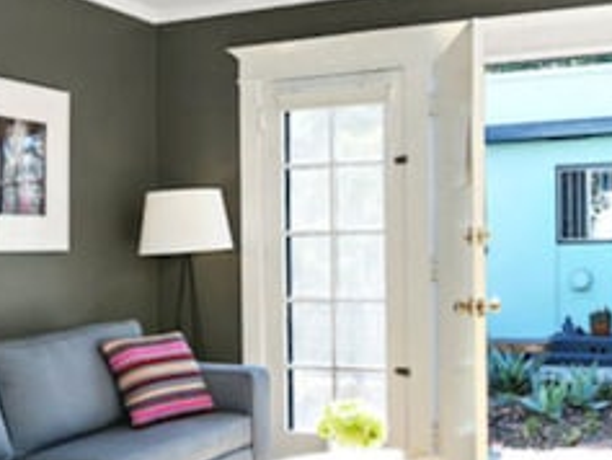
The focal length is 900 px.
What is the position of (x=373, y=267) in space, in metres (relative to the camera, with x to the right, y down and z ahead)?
(0.34, 0.18, 4.40)

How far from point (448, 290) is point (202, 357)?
1.62m

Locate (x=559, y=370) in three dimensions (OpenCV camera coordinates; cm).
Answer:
(209, 116, 720)

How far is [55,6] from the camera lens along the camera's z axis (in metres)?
4.37

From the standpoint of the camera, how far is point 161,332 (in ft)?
16.3

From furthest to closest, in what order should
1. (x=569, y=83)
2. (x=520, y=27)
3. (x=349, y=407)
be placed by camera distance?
1. (x=569, y=83)
2. (x=520, y=27)
3. (x=349, y=407)

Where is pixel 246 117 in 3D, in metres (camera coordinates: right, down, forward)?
(-0.29, -0.57, 4.71)

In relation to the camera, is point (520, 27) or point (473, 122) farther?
point (520, 27)

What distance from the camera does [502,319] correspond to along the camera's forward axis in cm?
847

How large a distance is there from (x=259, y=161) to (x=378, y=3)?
0.99 metres

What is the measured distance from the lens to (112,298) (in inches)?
183

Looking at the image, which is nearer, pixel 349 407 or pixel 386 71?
pixel 349 407

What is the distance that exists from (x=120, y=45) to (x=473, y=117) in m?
2.21

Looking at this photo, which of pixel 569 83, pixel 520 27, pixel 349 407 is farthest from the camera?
pixel 569 83

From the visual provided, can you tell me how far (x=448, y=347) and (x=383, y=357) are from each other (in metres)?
0.57

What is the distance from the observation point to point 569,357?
772cm

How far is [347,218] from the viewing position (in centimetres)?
447

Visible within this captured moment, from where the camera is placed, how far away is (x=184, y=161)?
494 cm

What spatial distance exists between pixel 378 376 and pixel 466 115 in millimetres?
1522

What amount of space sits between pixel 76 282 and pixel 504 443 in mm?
2737

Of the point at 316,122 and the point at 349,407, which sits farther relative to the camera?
the point at 316,122

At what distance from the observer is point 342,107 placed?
177 inches

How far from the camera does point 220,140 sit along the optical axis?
4831 millimetres
